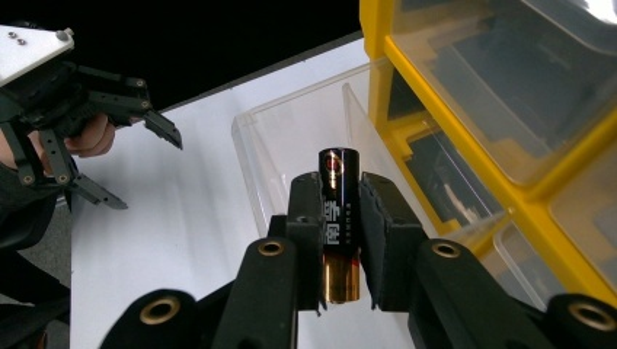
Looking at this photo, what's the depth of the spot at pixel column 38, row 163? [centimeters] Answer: Close to 25.3 cm.
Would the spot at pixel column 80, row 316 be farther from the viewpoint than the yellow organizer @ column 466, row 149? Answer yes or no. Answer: yes
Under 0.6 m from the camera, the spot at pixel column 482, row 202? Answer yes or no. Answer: yes
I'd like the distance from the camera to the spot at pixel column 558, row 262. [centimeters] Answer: Estimated at 12.0 cm.
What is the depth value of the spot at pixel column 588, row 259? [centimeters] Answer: 11.3 cm from the camera.
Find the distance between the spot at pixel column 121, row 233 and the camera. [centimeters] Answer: The spot at pixel column 121, row 233 sits about 38.9 cm away.
